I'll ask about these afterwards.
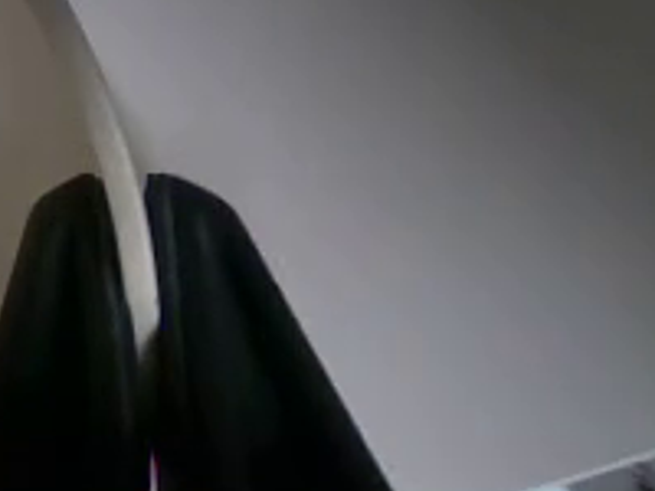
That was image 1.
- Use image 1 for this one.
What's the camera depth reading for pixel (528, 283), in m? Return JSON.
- {"value_m": 0.22}
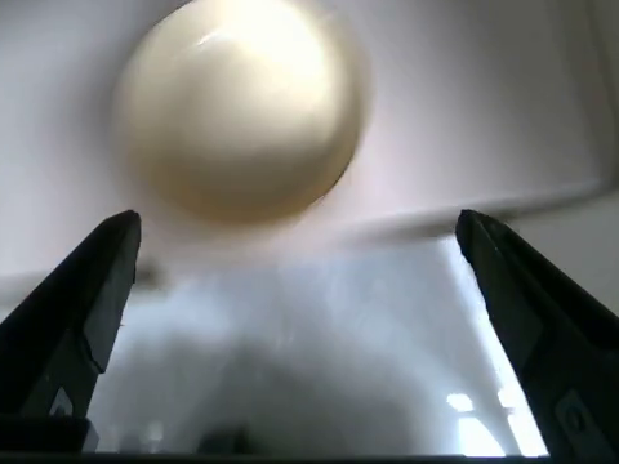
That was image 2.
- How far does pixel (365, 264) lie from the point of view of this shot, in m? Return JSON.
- {"value_m": 0.69}
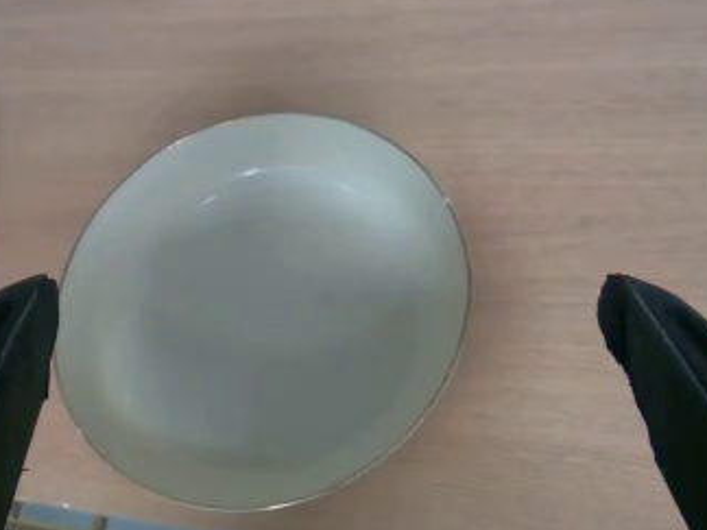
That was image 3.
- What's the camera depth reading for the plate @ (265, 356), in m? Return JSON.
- {"value_m": 0.26}
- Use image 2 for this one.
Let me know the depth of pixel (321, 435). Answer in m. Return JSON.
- {"value_m": 0.66}
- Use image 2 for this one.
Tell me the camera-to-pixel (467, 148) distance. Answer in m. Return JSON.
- {"value_m": 0.26}
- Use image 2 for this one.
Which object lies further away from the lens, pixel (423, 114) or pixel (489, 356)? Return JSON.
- {"value": "pixel (489, 356)"}
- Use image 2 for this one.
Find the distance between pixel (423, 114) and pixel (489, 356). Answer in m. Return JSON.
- {"value_m": 0.51}
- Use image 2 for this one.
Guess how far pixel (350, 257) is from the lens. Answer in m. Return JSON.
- {"value_m": 0.69}
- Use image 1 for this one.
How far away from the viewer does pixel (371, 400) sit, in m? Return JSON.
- {"value_m": 0.22}
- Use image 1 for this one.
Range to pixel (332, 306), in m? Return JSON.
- {"value_m": 0.22}
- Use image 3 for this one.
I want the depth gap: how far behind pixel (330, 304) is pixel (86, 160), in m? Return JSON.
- {"value_m": 0.05}
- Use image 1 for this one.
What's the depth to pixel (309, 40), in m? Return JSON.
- {"value_m": 0.21}
